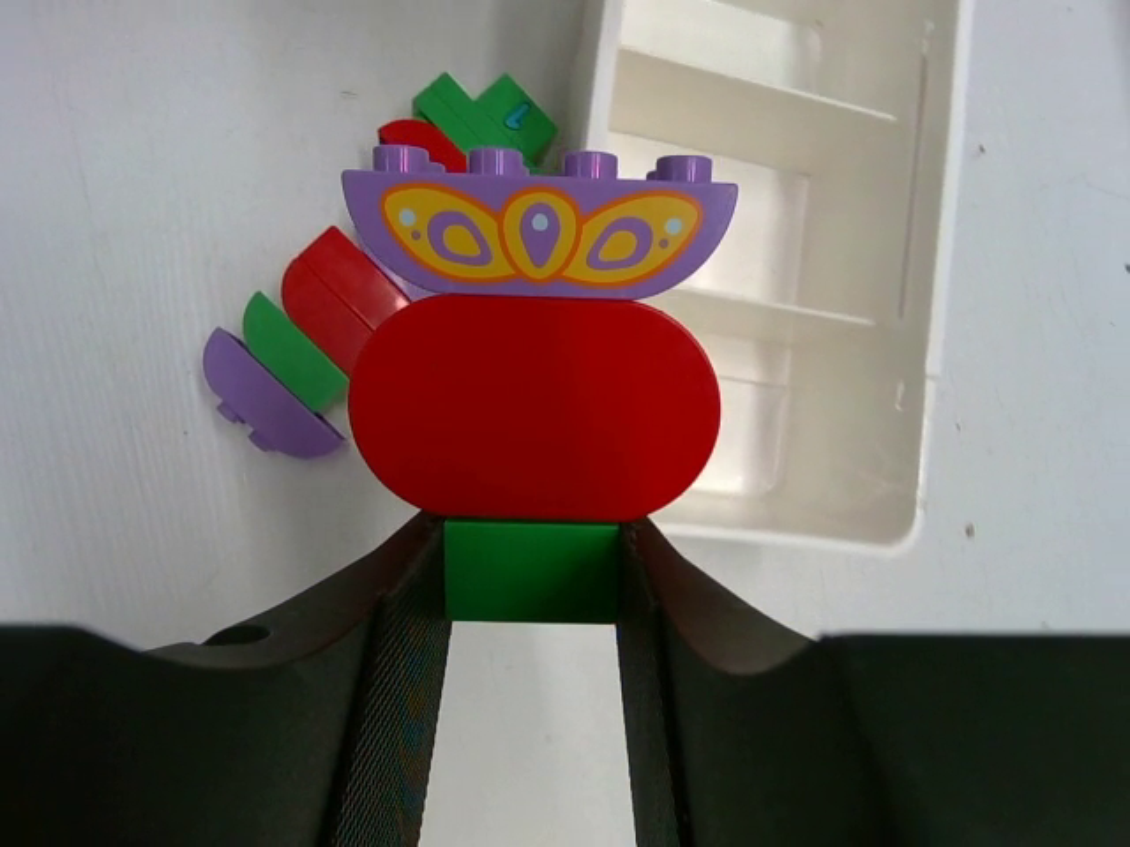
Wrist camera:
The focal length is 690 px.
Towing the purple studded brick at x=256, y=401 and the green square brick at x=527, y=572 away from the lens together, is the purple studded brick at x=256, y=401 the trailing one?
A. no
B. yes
A

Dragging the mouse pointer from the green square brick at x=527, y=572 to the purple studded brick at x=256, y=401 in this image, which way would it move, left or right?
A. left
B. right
A

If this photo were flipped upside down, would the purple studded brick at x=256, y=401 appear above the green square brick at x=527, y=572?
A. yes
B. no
B

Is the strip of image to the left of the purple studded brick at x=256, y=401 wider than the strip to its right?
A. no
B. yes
A

